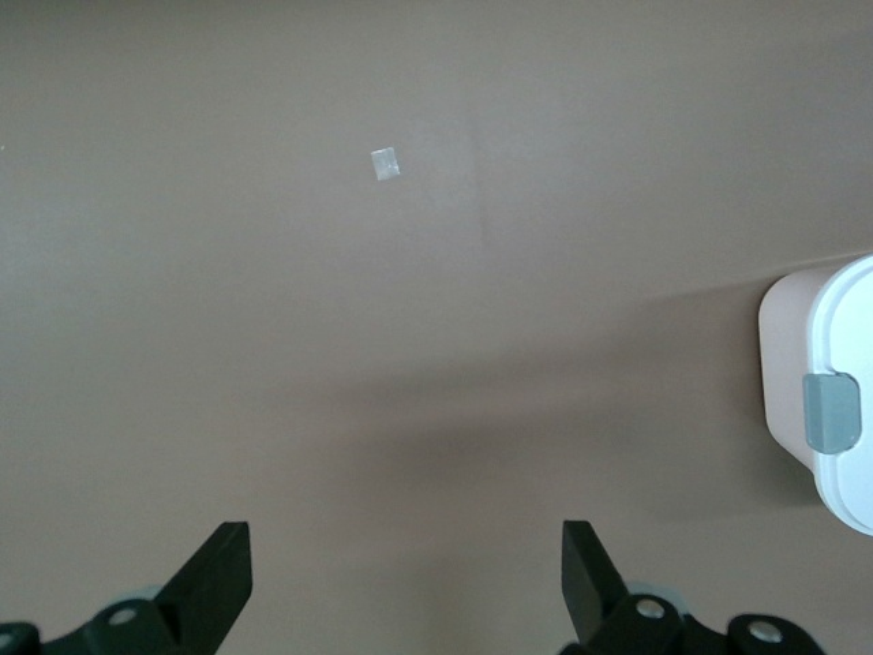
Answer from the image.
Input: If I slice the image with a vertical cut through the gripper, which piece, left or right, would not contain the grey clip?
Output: Left
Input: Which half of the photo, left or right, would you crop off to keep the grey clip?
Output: Left
